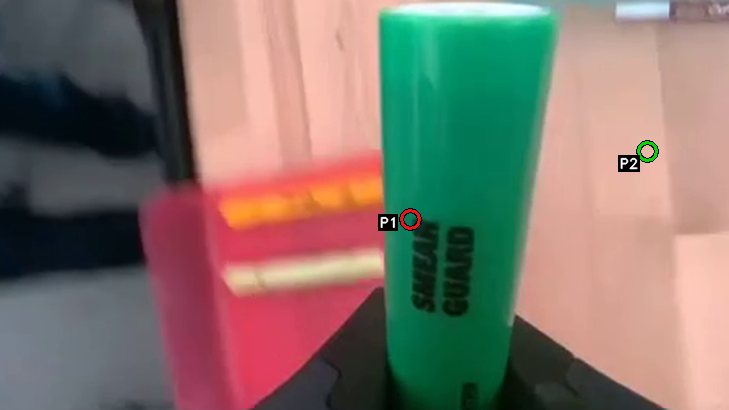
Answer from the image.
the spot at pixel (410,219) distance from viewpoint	6.0 cm.
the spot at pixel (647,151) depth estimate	32.3 cm.
